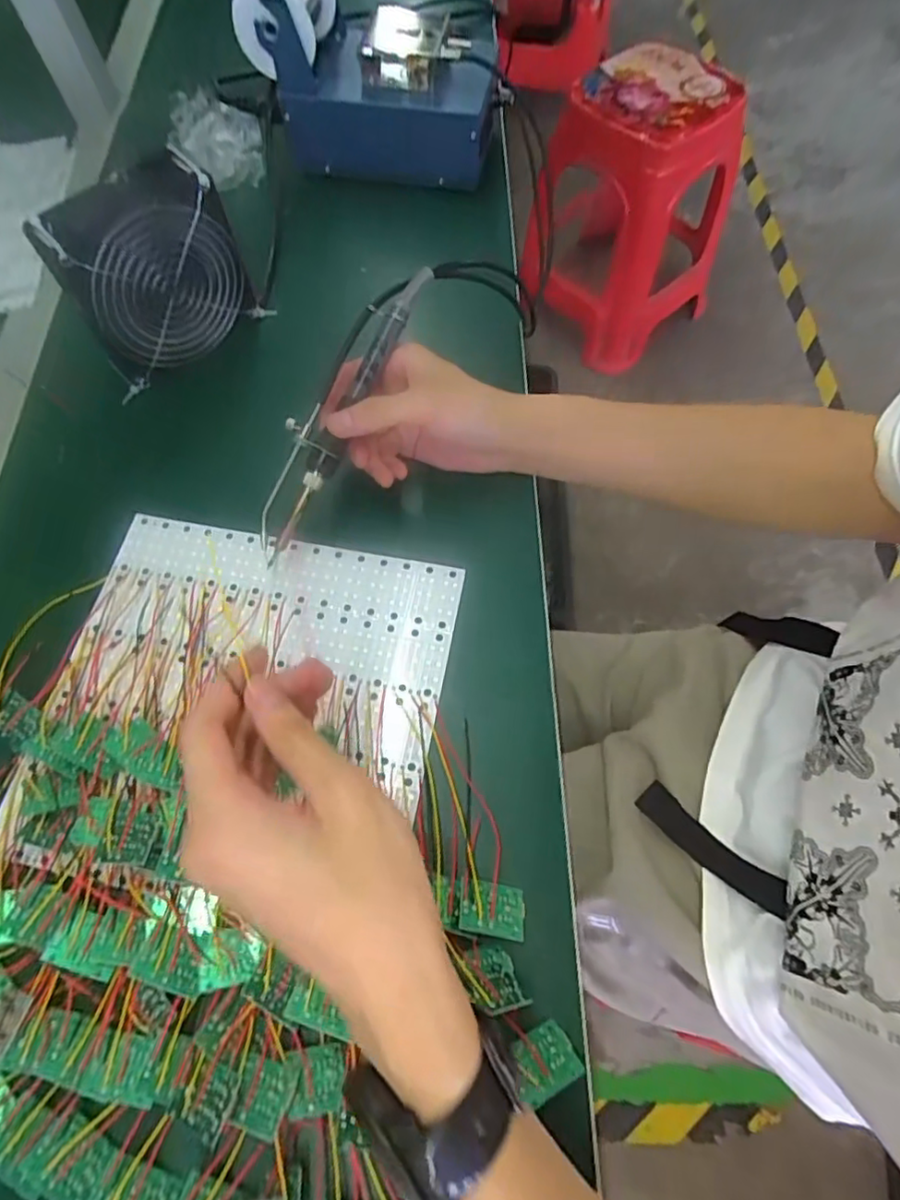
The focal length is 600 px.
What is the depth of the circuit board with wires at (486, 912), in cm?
31.6
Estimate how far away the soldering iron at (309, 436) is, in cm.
39.0
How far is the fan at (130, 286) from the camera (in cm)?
43.4
